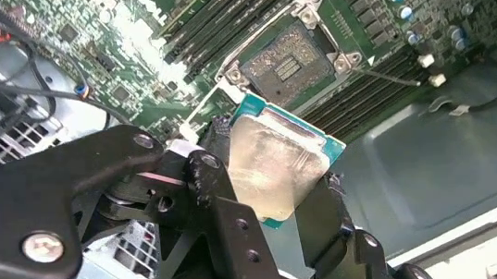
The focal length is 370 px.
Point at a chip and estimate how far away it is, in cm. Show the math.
Pixel: (291, 64)
Edge pixels: (258, 90), (318, 45)
Size in pixels = sqrt((318 - 258)**2 + (90 - 45)**2) = 75 px
Real size ~ 5.8 cm
Depth = focal length * real size / size in pixels = 370 * 5.8 / 75 = 28.6 cm
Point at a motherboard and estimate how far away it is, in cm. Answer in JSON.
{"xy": [339, 45], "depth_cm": 28.2}
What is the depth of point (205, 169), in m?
0.107
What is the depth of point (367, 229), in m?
0.252
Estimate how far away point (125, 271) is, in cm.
32.5
